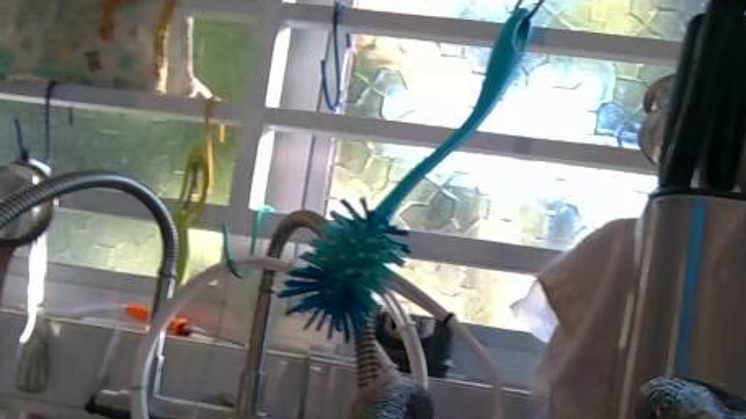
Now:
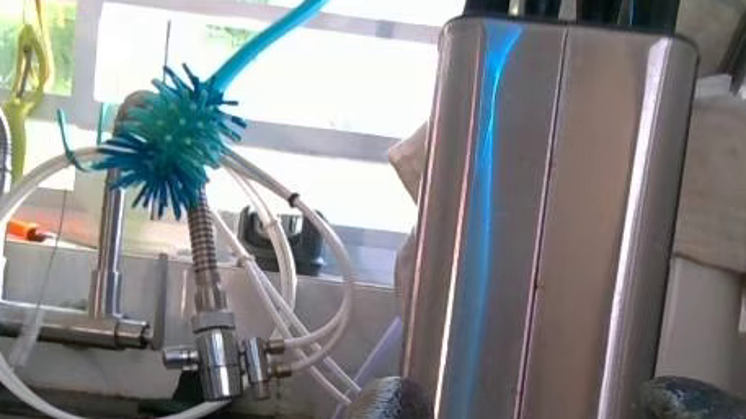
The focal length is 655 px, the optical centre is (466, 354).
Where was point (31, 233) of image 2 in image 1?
[180, 328]
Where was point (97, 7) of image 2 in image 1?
[257, 128]
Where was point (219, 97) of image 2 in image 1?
[390, 228]
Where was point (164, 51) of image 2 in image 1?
[308, 164]
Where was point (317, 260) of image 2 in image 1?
[446, 361]
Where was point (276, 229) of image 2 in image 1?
[410, 331]
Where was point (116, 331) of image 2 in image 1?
out of view
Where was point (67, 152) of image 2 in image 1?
[228, 261]
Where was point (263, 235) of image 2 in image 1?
[394, 335]
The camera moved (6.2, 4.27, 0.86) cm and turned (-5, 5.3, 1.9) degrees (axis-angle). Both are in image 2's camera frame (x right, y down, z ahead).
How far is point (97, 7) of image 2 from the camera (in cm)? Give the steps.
In image 1: (257, 128)
Lens distortion: small
With the camera's turn undone = (257, 128) rotated by (5, -5.3, -1.9) degrees = (170, 61)
Disparity in x = 170 - 97 = 73 px
Pixels from centre = 170 - 466 = -296 px
Depth = (focal length * move right - pixels from centre * move ahead) / disparity = (655 * 6.2 - (-296) * 0.86) / 73 = (4061 - (-254.56)) / 73 = 4315.56 / 73 = 59.1 cm
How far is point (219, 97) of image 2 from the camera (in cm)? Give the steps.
In image 1: (390, 228)
Lens distortion: small
With the camera's turn undone = (390, 228) rotated by (5, -5.3, -1.9) degrees = (320, 169)
Disparity in x = 320 - 219 = 101 px
Pixels from centre = 320 - 466 = -146 px
Depth = (focal length * move right - pixels from centre * move ahead) / disparity = (655 * 6.2 - (-146) * 0.86) / 101 = (4061 - (-125.56)) / 101 = 4186.56 / 101 = 41.5 cm
